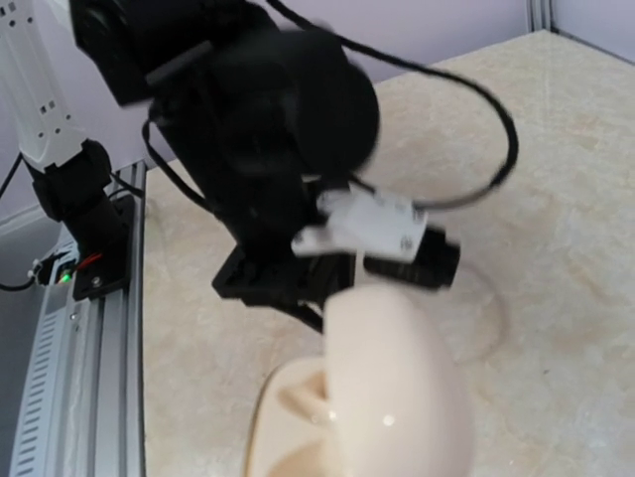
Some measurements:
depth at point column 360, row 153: 23 cm
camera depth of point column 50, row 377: 45 cm
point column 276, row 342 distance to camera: 42 cm
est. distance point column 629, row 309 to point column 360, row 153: 26 cm
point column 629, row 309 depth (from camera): 34 cm
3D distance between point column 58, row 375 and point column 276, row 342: 22 cm
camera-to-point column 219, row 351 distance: 43 cm
